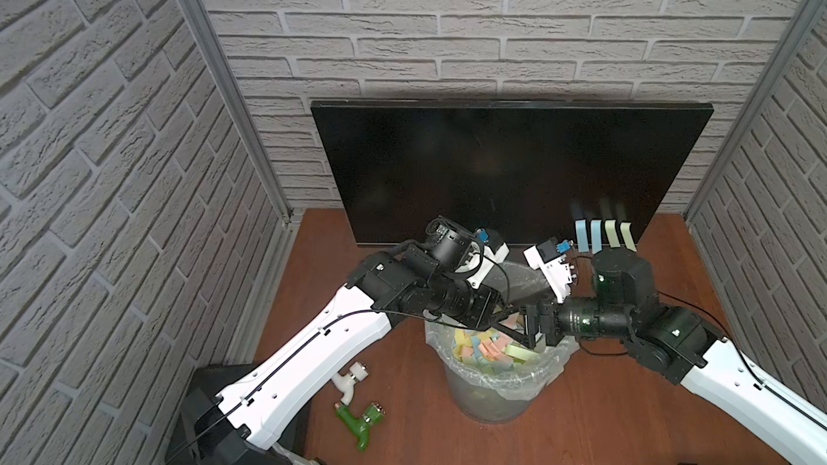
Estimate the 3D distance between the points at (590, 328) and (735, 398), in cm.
17.8
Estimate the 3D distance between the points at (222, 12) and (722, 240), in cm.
127.1
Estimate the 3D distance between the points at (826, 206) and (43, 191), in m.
1.238
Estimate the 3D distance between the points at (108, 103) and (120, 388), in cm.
44.3
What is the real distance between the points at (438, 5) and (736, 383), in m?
0.806
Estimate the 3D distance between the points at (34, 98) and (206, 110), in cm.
37.9
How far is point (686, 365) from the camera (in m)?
0.481
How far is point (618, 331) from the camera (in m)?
0.563
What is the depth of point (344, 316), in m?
0.467
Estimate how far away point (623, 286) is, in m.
0.521
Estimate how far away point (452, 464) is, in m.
0.814
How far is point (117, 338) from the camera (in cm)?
66.7
